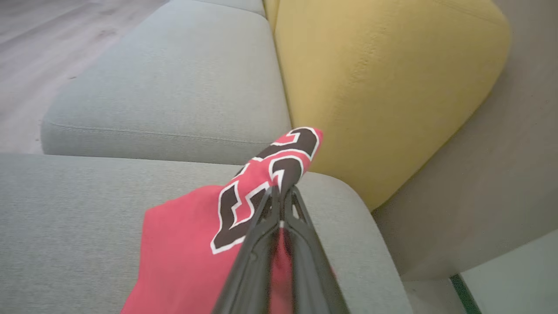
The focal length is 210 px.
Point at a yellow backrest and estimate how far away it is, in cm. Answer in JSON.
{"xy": [370, 78], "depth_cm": 34.9}
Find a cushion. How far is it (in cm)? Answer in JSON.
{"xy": [65, 218], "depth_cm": 25.2}
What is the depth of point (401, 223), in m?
0.567
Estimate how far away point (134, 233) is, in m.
0.257
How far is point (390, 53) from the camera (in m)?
0.324
